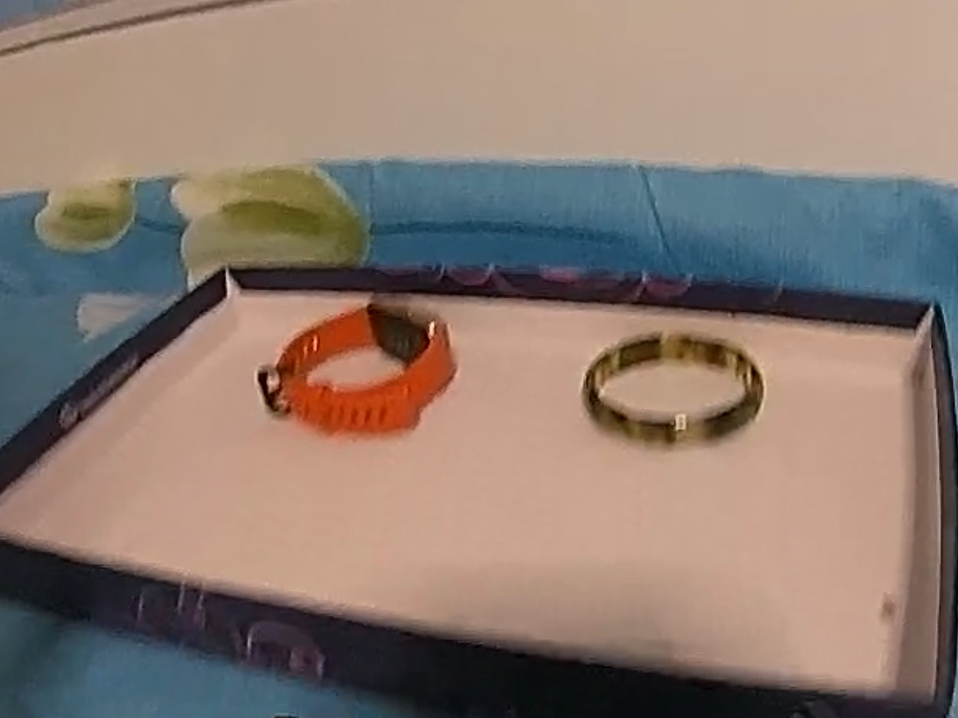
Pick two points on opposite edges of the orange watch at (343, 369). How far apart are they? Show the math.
Real size ≈ 7.1 cm
Opposite edges: (262, 369), (455, 369)
Size in the image = 455 - 262 = 193 px
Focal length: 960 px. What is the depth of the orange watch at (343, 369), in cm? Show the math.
Depth = focal length · real size / size in the image = 960 · 7.1 / 193 = 35.3 cm
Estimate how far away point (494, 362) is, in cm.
35.9
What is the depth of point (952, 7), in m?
0.329
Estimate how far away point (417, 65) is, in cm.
42.2
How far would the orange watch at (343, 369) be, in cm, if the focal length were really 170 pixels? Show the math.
Depth = focal length · real size / size in the image = 170 · 7.1 / 193 = 6.3 cm
